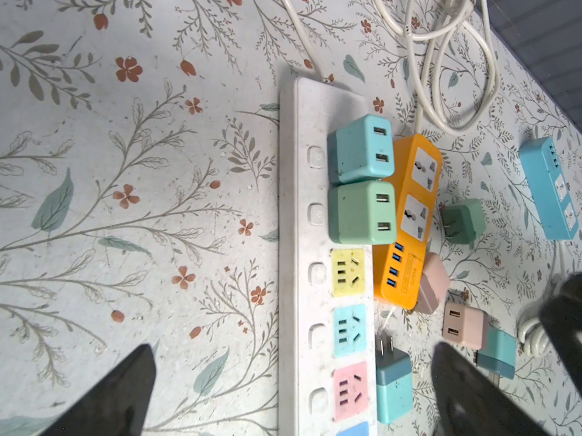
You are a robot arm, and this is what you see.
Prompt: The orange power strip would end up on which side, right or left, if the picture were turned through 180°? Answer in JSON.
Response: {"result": "left"}

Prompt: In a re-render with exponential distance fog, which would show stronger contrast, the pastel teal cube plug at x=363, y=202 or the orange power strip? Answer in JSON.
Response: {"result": "the pastel teal cube plug"}

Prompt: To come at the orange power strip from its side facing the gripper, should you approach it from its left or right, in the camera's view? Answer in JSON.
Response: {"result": "left"}

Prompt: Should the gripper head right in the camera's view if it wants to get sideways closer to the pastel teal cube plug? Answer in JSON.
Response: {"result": "yes"}

